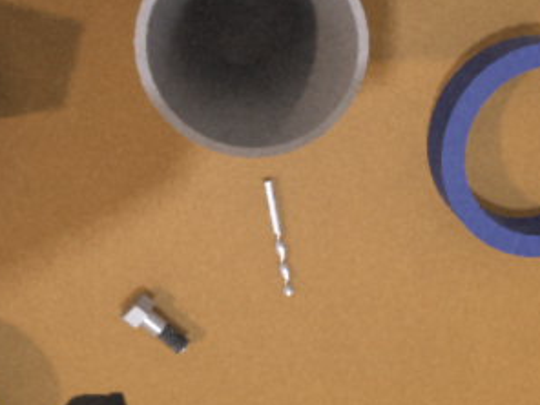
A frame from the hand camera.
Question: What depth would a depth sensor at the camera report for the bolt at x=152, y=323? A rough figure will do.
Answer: From the lens, the bolt at x=152, y=323 is about 355 mm away.

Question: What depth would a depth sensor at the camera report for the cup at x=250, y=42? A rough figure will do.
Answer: From the lens, the cup at x=250, y=42 is about 326 mm away.

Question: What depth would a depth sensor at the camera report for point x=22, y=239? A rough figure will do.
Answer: From the lens, point x=22, y=239 is about 350 mm away.

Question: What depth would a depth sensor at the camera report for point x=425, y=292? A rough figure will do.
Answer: From the lens, point x=425, y=292 is about 372 mm away.

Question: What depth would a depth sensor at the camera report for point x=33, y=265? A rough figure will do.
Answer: From the lens, point x=33, y=265 is about 354 mm away.

